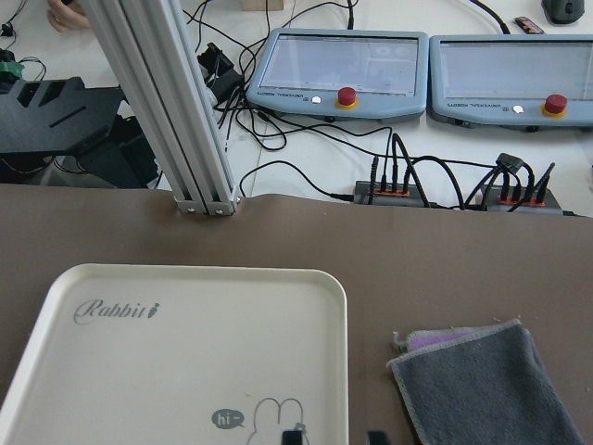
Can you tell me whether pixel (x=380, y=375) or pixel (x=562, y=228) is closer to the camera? pixel (x=380, y=375)
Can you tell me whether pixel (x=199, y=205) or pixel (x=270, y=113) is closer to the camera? pixel (x=199, y=205)
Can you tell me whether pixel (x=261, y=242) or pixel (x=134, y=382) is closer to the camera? pixel (x=134, y=382)
